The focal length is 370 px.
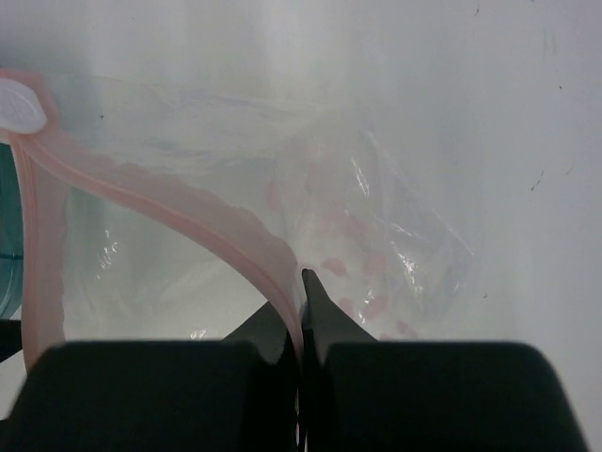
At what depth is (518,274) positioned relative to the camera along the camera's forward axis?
0.377 m

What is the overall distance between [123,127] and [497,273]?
0.395 metres

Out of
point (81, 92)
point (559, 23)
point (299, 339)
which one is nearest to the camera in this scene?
point (299, 339)

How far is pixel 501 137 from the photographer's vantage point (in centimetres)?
37.6

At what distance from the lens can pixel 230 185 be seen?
35.3 centimetres

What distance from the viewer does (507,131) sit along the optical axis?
0.376m

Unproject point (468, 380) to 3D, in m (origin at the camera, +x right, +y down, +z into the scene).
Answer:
(0.014, 0.013, 0.032)

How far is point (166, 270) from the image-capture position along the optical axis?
1.140ft

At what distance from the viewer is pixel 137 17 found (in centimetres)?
34.7

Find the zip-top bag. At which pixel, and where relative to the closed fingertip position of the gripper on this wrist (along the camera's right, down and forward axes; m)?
(404, 245), offset (0.101, -0.004, 0.215)

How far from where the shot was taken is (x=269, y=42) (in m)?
0.357

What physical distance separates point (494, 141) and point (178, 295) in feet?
1.150

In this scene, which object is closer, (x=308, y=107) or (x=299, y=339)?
(x=299, y=339)

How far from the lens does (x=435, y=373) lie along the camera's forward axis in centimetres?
3.3

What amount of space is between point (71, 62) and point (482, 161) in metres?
0.411

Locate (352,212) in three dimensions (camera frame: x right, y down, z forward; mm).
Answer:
(46, -17, 360)

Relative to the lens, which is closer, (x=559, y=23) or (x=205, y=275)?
(x=205, y=275)

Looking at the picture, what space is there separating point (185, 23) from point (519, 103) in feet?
1.131
